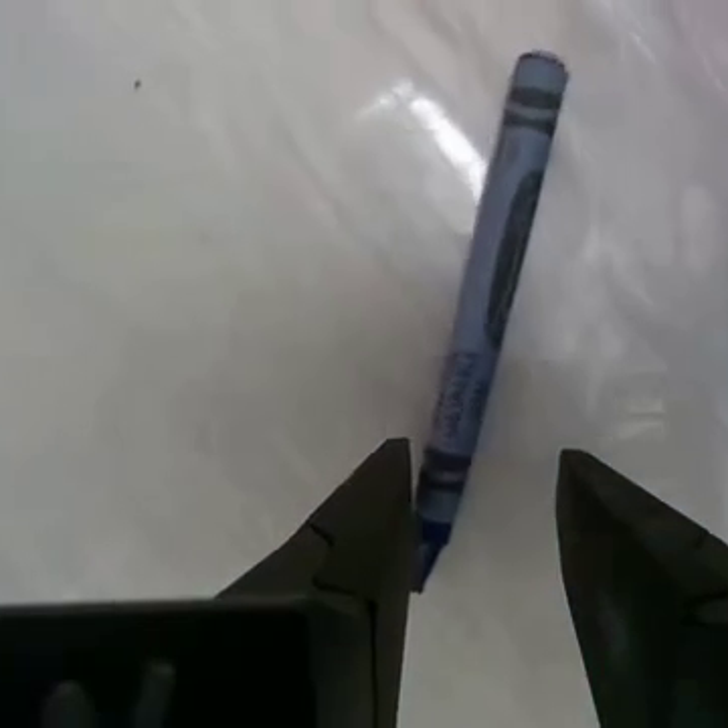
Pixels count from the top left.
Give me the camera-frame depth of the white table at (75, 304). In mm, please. 106 mm
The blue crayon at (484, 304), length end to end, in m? 0.090 m
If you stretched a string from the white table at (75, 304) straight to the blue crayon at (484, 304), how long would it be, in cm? 6.6 cm
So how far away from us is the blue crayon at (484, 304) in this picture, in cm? 10.7 cm
